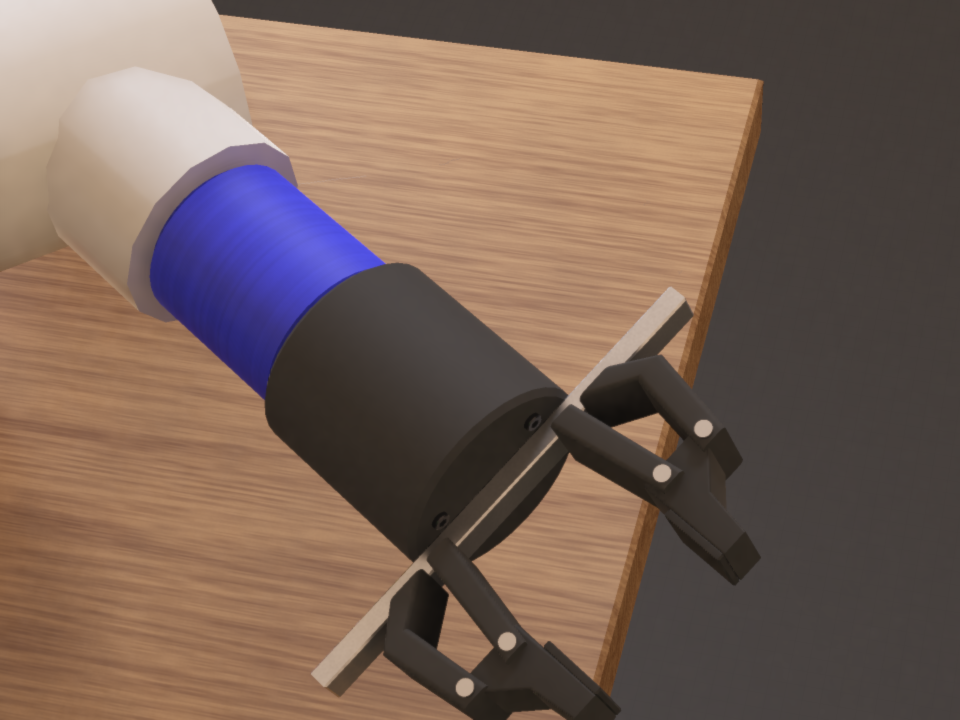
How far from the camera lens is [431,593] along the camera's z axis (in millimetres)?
577

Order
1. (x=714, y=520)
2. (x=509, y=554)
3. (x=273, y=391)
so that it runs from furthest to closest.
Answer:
(x=509, y=554)
(x=273, y=391)
(x=714, y=520)

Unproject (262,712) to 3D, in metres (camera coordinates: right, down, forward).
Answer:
(-0.067, 0.108, 0.702)

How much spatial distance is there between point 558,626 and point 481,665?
0.547 feet

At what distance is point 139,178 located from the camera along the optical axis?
24.31 inches

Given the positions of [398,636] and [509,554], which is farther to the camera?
[509,554]

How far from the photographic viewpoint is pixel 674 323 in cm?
58.7

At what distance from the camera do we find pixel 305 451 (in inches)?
23.31

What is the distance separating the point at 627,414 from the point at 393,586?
7.5 centimetres

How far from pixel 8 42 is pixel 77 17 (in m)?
0.021

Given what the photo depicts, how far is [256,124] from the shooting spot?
90.6cm

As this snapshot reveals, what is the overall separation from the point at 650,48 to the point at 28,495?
4.484 feet

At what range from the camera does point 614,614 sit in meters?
0.724

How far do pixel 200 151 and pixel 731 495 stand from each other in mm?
1101

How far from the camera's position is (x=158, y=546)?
751mm

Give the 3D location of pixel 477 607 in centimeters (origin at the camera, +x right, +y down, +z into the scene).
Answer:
(-0.1, 6.0, 55.8)

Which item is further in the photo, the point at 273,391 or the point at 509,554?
the point at 509,554

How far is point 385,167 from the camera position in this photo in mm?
883

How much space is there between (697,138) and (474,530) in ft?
1.138

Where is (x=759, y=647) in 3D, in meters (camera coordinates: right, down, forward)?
(0.193, 0.199, 1.577)

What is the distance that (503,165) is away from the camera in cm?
88.1

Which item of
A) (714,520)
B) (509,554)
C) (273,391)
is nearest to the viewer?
(714,520)
